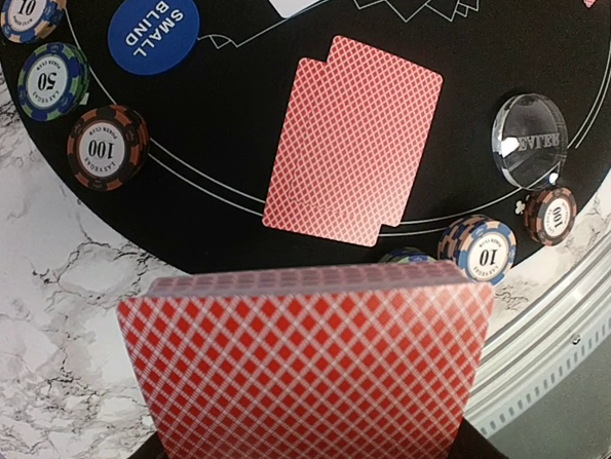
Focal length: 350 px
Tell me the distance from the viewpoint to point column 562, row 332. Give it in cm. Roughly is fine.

around 24 cm

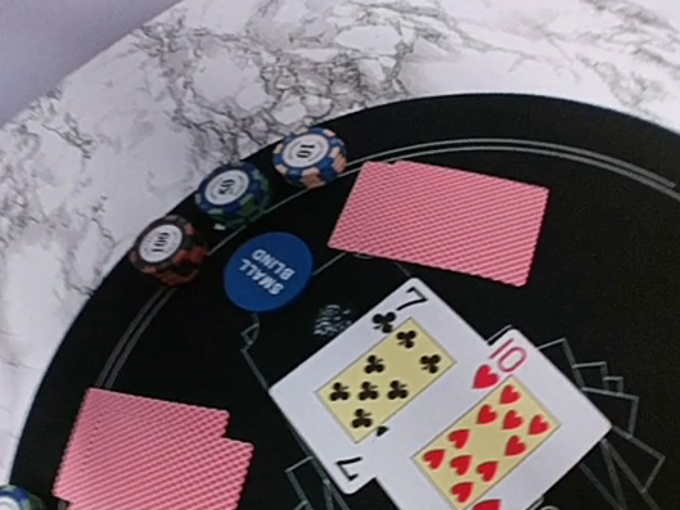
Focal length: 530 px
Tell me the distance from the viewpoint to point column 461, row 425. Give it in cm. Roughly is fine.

around 21 cm

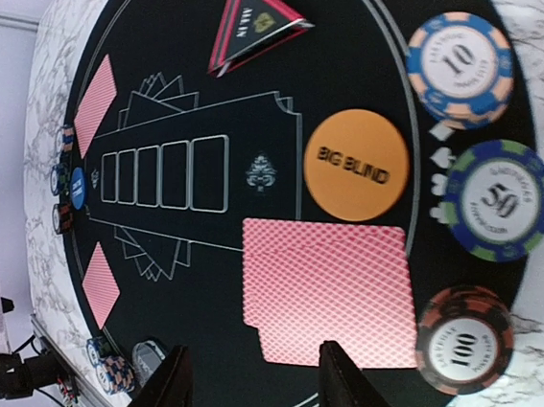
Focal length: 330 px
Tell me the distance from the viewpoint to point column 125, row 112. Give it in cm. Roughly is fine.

around 27 cm

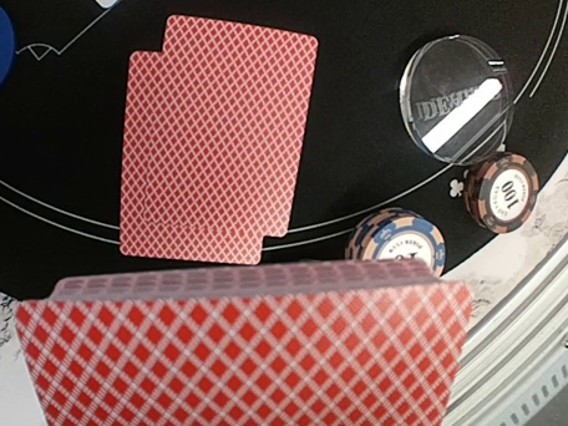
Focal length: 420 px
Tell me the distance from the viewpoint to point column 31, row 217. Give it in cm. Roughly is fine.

around 16 cm

